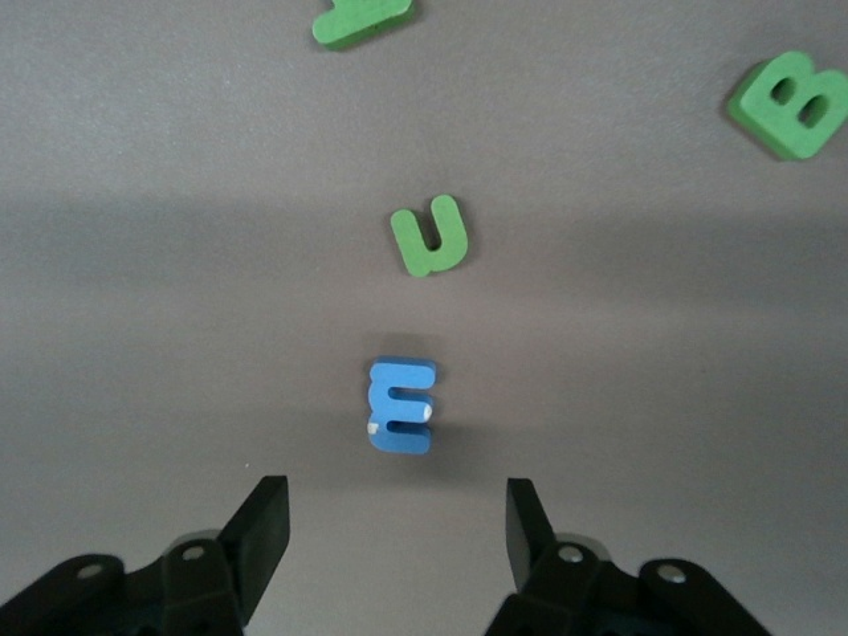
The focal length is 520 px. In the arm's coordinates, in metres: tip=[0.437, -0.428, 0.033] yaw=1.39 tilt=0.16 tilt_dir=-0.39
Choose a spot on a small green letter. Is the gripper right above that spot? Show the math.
Small green letter: pixel (793, 106)
Going straight down, the gripper lands at: (405, 454)
Error right in the image ~ 0.125 m
Error up in the image ~ 0.124 m
Image right, in the arm's axes = (cos(yaw), sin(yaw)) = (cos(1.39), sin(1.39)) = (0.180, 0.984)
Image up, in the arm's axes = (-sin(yaw), cos(yaw)) = (-0.984, 0.180)
Move = error right * image right + error up * image up = 0.125 * (0.180, 0.984) + 0.124 * (-0.984, 0.180) = (-0.100, 0.145) m
Goal = tip + move = (0.437, -0.428) + (-0.100, 0.145) = (0.337, -0.283) m
Distance to move = sqrt((-0.100)**2 + 0.145**2) = 0.176 m
Lined up (within 0.02 m)? 0.176 >= 0.02, so no
